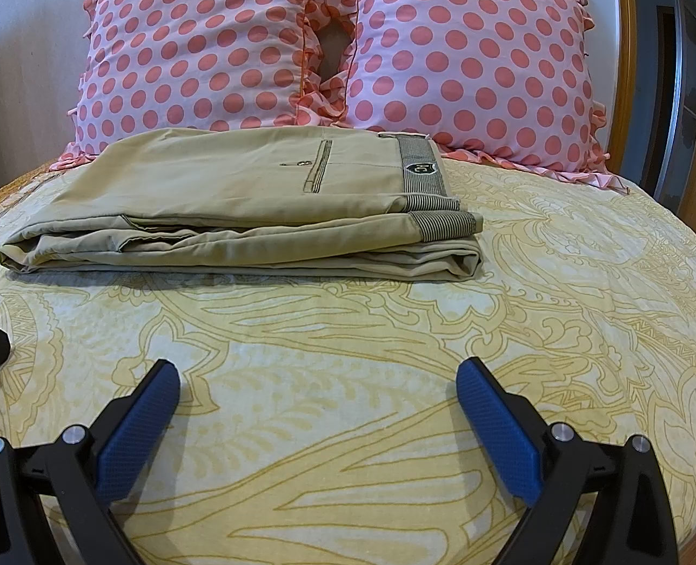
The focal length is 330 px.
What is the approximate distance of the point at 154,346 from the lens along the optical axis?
0.396ft

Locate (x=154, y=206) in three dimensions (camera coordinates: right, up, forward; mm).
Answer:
(-109, 43, 162)

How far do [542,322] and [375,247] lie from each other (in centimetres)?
8.8

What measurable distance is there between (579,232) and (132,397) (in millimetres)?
297

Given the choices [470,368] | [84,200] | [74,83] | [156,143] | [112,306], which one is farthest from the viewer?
[74,83]

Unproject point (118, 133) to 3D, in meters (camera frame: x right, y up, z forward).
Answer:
(-0.339, 0.223, 0.371)

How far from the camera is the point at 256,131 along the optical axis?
0.950ft

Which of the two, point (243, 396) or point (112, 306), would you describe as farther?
point (112, 306)

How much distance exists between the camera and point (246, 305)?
0.478 feet

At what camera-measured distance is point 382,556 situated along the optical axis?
65 millimetres

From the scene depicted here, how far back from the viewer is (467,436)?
0.316 ft

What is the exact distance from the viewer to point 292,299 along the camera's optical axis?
150 millimetres

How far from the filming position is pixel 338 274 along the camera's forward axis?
0.16 meters

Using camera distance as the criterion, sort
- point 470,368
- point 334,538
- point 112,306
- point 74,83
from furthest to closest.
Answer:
point 74,83 > point 112,306 > point 470,368 > point 334,538

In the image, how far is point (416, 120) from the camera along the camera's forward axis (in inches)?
14.37

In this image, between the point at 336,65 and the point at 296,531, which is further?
the point at 336,65

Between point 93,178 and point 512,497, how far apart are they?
0.35m

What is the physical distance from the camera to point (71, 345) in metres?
0.11

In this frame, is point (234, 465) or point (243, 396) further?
point (243, 396)

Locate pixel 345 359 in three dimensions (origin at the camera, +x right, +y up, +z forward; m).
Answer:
(-0.001, -0.029, 0.123)

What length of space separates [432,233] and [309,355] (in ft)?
0.28

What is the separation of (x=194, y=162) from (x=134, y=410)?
0.23m

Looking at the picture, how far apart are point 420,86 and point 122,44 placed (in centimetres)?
44.9
